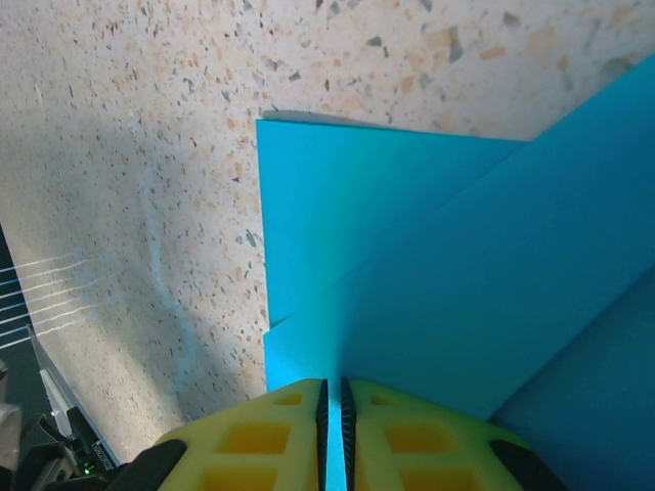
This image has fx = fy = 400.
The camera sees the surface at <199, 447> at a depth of 61 millimeters.
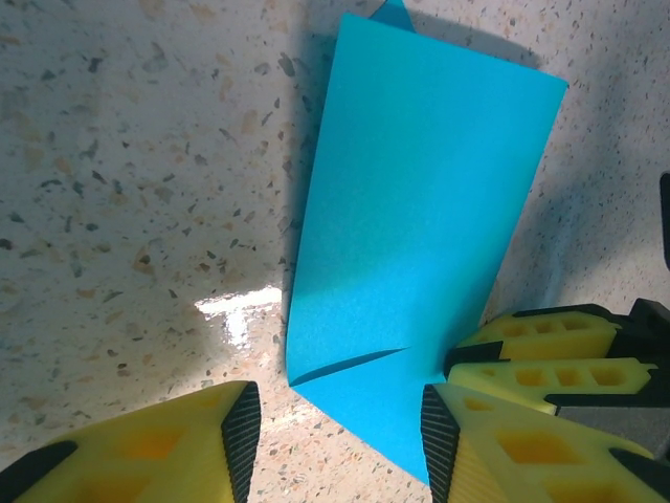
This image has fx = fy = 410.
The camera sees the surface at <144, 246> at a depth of 83 millimeters.
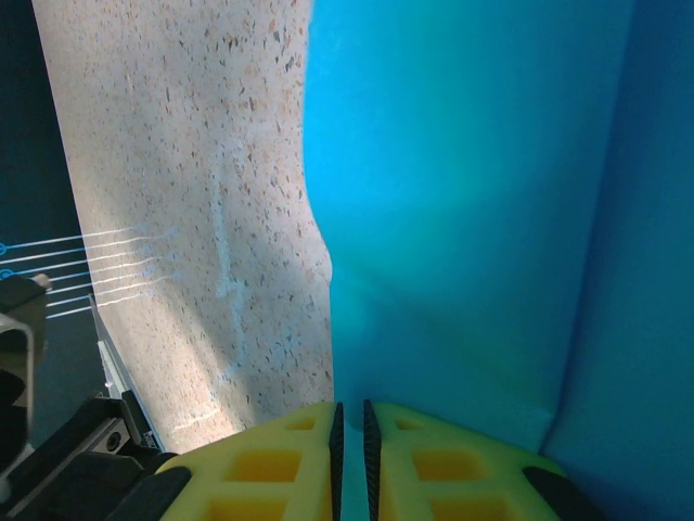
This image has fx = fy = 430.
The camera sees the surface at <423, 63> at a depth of 66 millimeters.
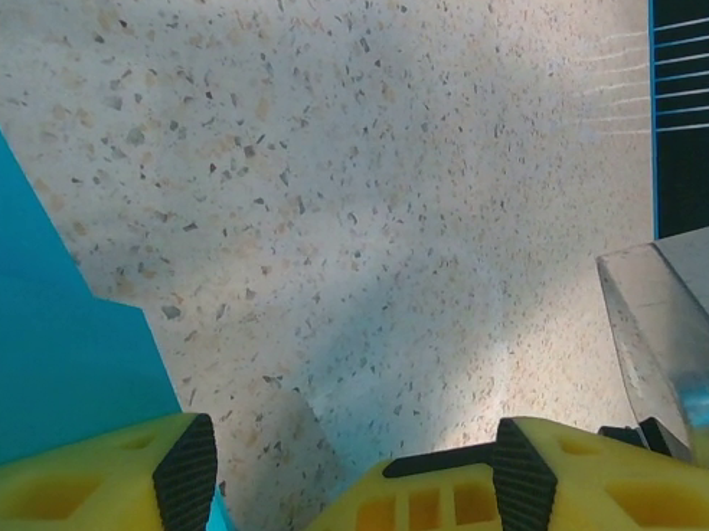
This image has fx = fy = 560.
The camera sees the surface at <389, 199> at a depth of 176 millimeters.
